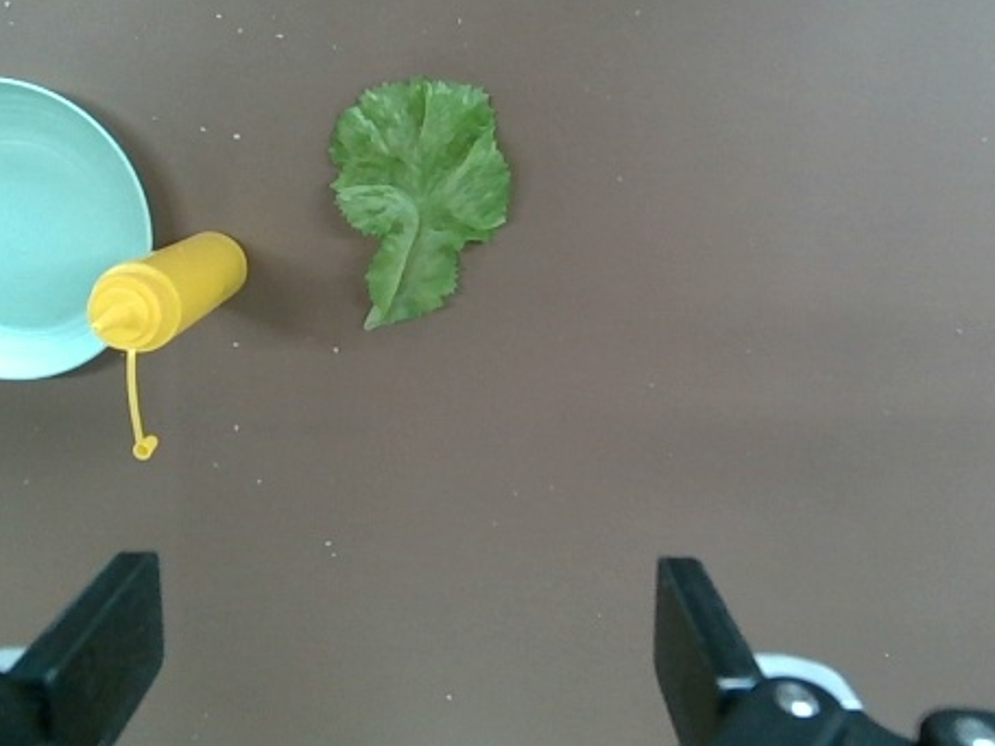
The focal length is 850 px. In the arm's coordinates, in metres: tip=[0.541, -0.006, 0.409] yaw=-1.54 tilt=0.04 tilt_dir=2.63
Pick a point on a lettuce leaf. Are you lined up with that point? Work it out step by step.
Lettuce leaf: pixel (420, 184)
Where the gripper would land: (464, 265)
Error right in the picture ≈ -0.027 m
Error up in the picture ≈ 0.056 m
Picture right, in the arm's axes = (cos(yaw), sin(yaw)) = (cos(-1.54), sin(-1.54)) = (0.031, -1.000)
Picture up, in the arm's axes = (-sin(yaw), cos(yaw)) = (1.000, 0.031)
Move = error right × picture right + error up × picture up = -0.027 × (0.031, -1.000) + 0.056 × (1.000, 0.031) = (0.055, 0.029) m
Target = tip + move = (0.541, -0.006) + (0.055, 0.029) = (0.596, 0.023) m
Distance to move = √(0.055² + 0.029²) = 0.062 m
Lined up (within 0.02 m)? 0.062 ≥ 0.02, so no
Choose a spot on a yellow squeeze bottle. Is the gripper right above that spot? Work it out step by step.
Yellow squeeze bottle: pixel (153, 297)
Where the gripper would land: (464, 265)
Error right in the picture ≈ -0.151 m
Error up in the picture ≈ 0.009 m (as if seen from straight overhead; perspective puts the point's pixel below the landing spot)
Picture right, in the arm's axes = (cos(yaw), sin(yaw)) = (cos(-1.54), sin(-1.54)) = (0.031, -1.000)
Picture up, in the arm's axes = (-sin(yaw), cos(yaw)) = (1.000, 0.031)
Move = error right × picture right + error up × picture up = -0.151 × (0.031, -1.000) + 0.009 × (1.000, 0.031) = (0.004, 0.151) m
Target = tip + move = (0.541, -0.006) + (0.004, 0.151) = (0.545, 0.145) m
Distance to move = √(0.004² + 0.151²) = 0.151 m
Lined up (within 0.02 m)? 0.151 ≥ 0.02, so no
